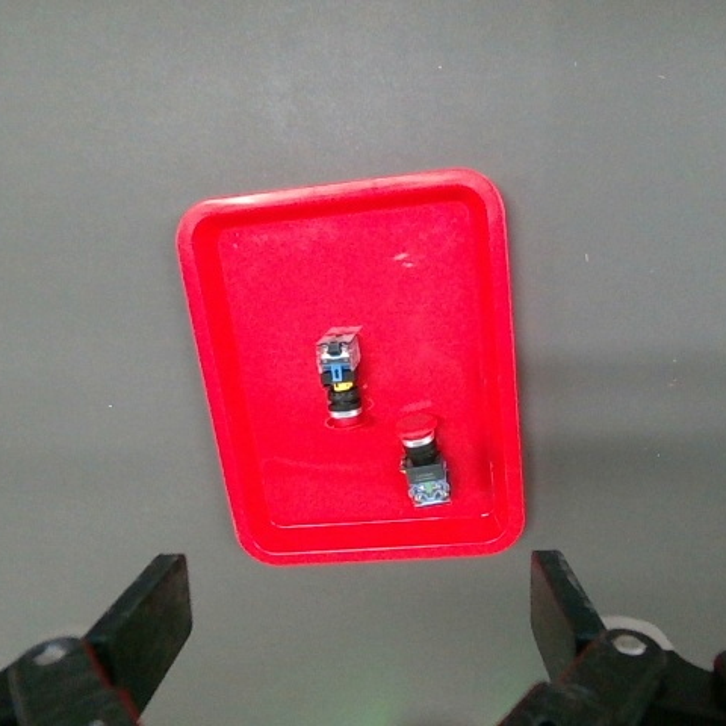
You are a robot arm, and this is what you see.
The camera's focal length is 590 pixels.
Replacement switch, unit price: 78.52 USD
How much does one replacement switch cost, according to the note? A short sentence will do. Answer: One replacement switch costs 78.52 USD.
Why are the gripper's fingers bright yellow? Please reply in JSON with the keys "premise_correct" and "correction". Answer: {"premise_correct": false, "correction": "The gripper's fingers are black, not bright yellow."}
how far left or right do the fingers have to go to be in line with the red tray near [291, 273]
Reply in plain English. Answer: That's 8.3 centimeters to the left.
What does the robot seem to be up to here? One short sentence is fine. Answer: The gripper seems to be getting ready to pick up or sort the small parts below it.
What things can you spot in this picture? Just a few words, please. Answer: Tray, two push-button switches, gripper fingers, grey surface
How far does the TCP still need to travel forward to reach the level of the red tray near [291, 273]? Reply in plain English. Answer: That'd be 35.0 centimeters.
